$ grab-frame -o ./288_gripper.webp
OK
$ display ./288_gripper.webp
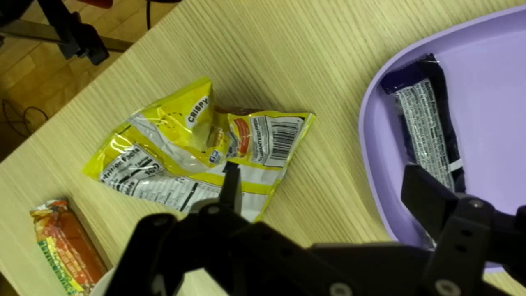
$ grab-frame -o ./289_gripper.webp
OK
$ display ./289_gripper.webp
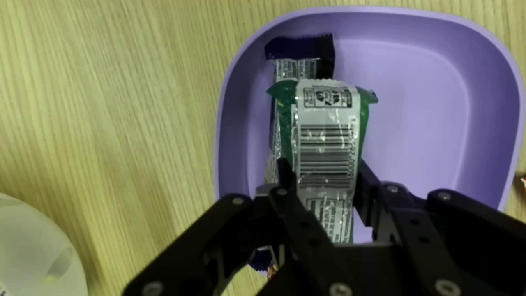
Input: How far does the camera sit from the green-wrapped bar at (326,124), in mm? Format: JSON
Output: {"answer_mm": 140}
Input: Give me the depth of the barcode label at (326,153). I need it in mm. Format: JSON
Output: {"answer_mm": 144}
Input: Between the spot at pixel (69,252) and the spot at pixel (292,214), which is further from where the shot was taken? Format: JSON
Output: {"answer": "spot at pixel (69,252)"}
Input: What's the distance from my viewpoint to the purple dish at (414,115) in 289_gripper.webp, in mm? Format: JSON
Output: {"answer_mm": 208}
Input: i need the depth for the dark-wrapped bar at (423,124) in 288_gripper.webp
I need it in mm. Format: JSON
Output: {"answer_mm": 217}
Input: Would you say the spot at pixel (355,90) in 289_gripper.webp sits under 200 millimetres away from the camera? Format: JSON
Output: {"answer": true}
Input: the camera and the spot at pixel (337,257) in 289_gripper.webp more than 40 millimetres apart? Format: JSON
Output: {"answer": true}
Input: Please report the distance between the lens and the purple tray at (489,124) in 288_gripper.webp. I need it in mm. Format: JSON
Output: {"answer_mm": 234}
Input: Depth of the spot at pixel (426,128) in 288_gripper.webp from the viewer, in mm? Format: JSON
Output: {"answer_mm": 217}
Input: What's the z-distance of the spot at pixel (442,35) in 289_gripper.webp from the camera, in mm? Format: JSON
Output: {"answer_mm": 180}
